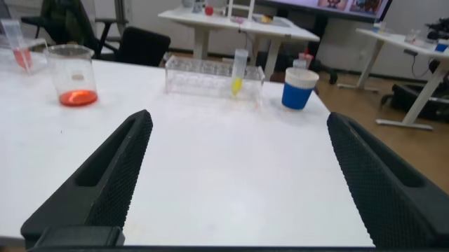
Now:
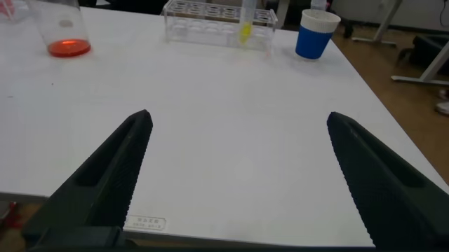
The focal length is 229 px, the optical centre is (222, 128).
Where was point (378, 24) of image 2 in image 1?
[360, 73]
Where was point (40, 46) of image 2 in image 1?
[51, 96]
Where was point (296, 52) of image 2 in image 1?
[282, 103]
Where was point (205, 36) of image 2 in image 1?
[201, 88]
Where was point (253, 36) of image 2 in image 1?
[244, 89]
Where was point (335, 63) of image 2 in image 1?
[318, 113]
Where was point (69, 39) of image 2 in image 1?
[78, 90]
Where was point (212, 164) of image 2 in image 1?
[206, 209]
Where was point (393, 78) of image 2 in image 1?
[377, 121]
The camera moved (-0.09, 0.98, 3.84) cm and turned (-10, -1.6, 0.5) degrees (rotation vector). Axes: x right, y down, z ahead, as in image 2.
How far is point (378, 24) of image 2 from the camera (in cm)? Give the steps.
In image 1: (360, 73)
Lens distortion: small
With the camera's turn undone = (360, 73) rotated by (10, 1.6, -0.5) degrees = (377, 26)
Parallax in y = 26 - 24 = 2 px, too small to triangulate
Estimated depth: about 322.5 cm
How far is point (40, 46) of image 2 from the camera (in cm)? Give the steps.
In image 1: (51, 96)
Lens distortion: small
With the camera's turn undone = (51, 96) rotated by (10, 1.6, -0.5) degrees = (54, 56)
Parallax in x = 54 - 40 = 14 px
Pixels from centre = 54 - 222 = -168 px
Depth = (focal length * move right - pixels from centre * move ahead) / parallax = (229 * (-0.09) - (-168) * 3.84) / 14 = (-20.61 - (-645.12)) / 14 = 624.51 / 14 = 44.6 cm
